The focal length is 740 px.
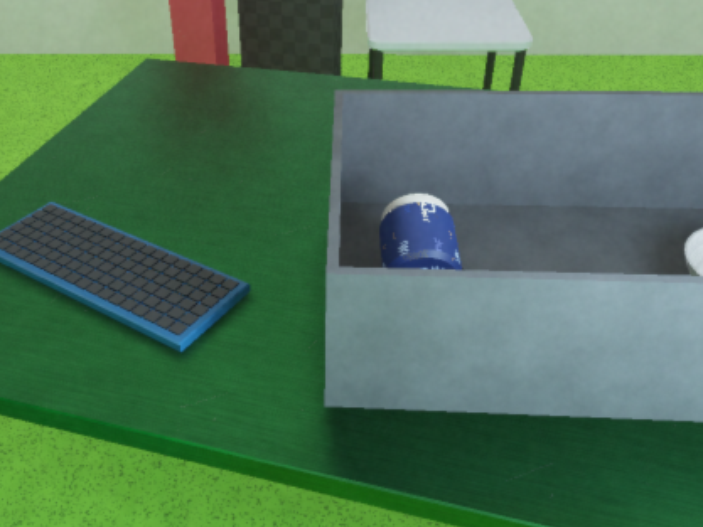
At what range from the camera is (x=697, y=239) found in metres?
0.938

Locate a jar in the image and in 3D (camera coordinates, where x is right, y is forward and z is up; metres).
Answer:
[418, 234], at (0.074, 0.840, 0.032)

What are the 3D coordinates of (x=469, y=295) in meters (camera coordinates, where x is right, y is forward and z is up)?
(0.103, 0.672, -0.028)

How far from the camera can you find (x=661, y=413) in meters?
0.759

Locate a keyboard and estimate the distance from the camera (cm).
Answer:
(117, 273), 89.7 cm

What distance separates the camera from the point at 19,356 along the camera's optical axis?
0.799 metres

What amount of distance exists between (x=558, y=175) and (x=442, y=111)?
190mm

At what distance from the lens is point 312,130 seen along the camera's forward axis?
1.259m

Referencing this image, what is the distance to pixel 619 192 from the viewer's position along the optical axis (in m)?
1.063

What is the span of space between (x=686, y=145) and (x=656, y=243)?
0.446 feet

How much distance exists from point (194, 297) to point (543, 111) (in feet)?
1.666

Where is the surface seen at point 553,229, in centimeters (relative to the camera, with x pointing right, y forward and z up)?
(26.8, 102.7, 4.5)

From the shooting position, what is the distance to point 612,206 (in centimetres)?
107.6

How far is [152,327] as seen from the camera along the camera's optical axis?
32.46 inches

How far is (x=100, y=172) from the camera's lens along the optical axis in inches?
44.51

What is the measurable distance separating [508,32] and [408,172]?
3.904ft
